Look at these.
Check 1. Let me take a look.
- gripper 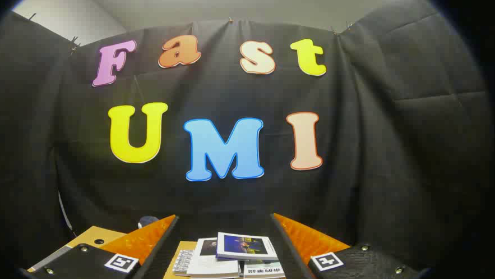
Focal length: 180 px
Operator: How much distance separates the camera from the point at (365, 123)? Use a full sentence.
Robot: The point at (365, 123) has a depth from the camera of 80.7 cm.
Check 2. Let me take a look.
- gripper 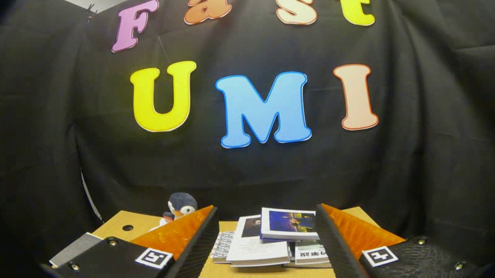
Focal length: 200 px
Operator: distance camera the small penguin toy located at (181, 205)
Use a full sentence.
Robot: The depth at the small penguin toy located at (181, 205) is 61.5 cm.
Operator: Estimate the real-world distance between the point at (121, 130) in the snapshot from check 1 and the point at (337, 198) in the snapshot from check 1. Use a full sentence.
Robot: The direct distance between the point at (121, 130) in the snapshot from check 1 and the point at (337, 198) in the snapshot from check 1 works out to 117.0 cm.
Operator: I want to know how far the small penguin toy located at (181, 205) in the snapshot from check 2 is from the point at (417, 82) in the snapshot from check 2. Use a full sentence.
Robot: Measured in 3D, the distance from the small penguin toy located at (181, 205) in the snapshot from check 2 to the point at (417, 82) in the snapshot from check 2 is 108.4 cm.
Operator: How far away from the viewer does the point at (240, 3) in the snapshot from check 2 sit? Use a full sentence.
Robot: The z-distance from the camera to the point at (240, 3) in the snapshot from check 2 is 75.7 cm.
